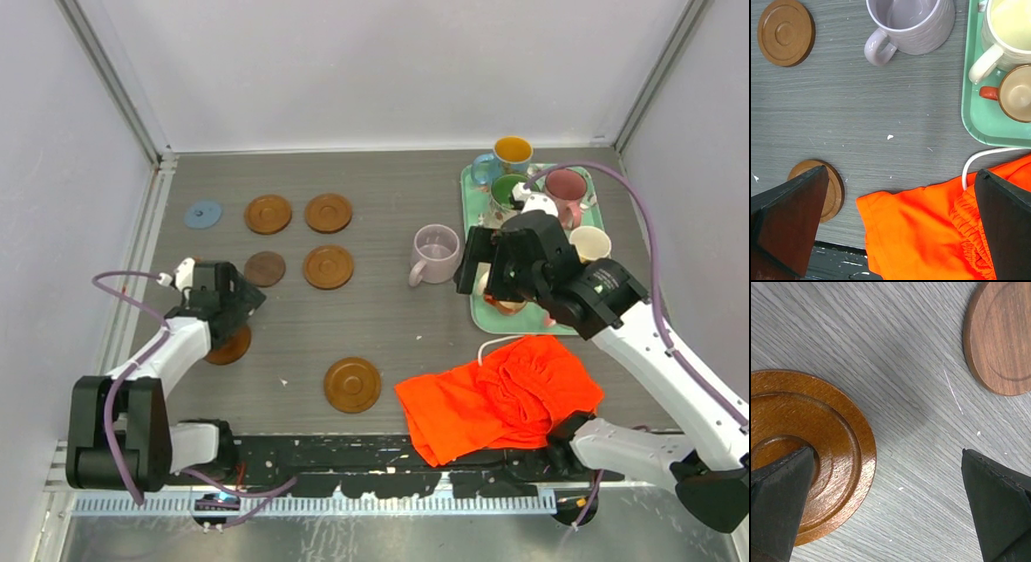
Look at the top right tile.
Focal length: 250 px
Which one is farther, camera-wise: pixel (965,255) or pixel (844,241)?
A) pixel (844,241)
B) pixel (965,255)
A
Please report the distance between the lens and the tiny orange cup seen at (1026,92).
A) 0.603 metres
B) 0.315 metres
B
Looking at this photo, what's the depth of pixel (789,91)?
A) 0.447 metres
B) 0.258 metres
A
From the tiny orange cup seen at (1026,92), how far is pixel (844,241)?
A) 0.364 metres
B) 0.724 metres
A
I want to know how far pixel (944,231) is from pixel (965,255).
A) 0.028 metres
B) 0.047 metres
C) 0.017 metres
B
Work out which of pixel (752,109) and pixel (944,231) is closer to the camera.
A) pixel (944,231)
B) pixel (752,109)
A
depth of pixel (775,42)
A) 0.754 metres
B) 0.439 metres
B
What's the camera's distance to pixel (907,117)?
A) 0.815 metres
B) 1.748 metres
C) 0.178 metres
D) 0.380 metres
D
